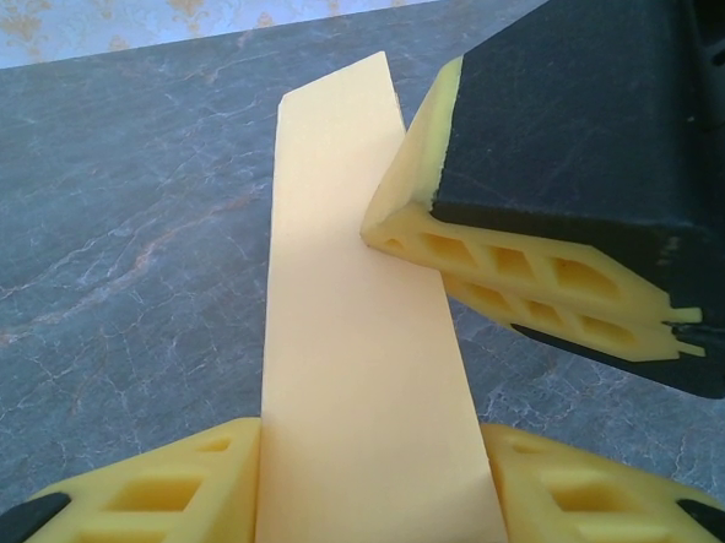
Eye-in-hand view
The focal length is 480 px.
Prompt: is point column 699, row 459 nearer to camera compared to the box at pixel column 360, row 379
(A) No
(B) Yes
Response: (A) No

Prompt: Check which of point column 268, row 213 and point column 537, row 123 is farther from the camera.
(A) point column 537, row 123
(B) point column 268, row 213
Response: (B) point column 268, row 213

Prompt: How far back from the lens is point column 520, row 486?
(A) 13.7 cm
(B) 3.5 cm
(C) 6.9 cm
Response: (C) 6.9 cm

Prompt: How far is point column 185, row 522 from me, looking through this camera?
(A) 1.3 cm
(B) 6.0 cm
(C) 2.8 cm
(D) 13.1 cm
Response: (B) 6.0 cm

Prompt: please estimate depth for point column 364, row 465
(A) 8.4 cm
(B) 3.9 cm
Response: (A) 8.4 cm

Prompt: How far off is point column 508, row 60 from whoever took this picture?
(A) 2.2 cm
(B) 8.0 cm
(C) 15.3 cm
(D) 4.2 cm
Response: (B) 8.0 cm

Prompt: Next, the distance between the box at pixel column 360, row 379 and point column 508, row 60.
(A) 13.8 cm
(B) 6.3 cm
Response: (B) 6.3 cm

